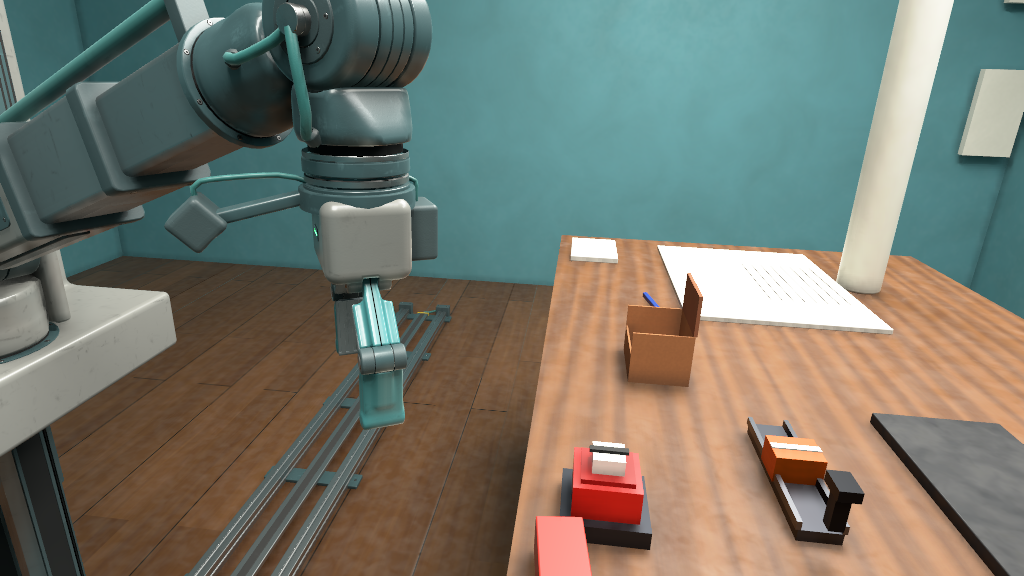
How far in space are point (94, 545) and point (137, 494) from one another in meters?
0.207

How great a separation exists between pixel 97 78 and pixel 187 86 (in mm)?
4138

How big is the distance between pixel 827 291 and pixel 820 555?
0.950 m

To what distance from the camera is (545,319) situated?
3.198 metres

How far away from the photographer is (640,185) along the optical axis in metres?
3.448

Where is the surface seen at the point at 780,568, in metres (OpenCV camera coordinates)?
(0.284, 0.297, 0.639)

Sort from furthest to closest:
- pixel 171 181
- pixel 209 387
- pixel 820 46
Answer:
pixel 820 46
pixel 209 387
pixel 171 181

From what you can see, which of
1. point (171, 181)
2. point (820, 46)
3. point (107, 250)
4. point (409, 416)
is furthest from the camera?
point (107, 250)

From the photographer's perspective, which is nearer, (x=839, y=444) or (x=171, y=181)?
(x=171, y=181)

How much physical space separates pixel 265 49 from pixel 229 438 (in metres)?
2.068

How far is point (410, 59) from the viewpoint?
34.7cm

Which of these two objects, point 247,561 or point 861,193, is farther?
point 247,561

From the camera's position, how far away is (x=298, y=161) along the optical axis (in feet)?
11.938

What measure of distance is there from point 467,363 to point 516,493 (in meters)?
0.898

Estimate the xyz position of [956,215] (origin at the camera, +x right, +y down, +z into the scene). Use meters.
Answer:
(2.432, -0.397, 3.303)

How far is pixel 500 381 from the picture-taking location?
2.540 meters

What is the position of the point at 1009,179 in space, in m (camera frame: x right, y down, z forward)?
(2.608, -0.569, 3.165)

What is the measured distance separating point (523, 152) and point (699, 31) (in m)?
1.117

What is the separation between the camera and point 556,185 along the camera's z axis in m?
3.504

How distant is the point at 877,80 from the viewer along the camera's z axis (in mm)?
3130

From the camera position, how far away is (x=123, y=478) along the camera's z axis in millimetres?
1873

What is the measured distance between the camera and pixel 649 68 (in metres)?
3.239

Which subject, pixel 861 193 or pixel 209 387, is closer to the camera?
pixel 861 193
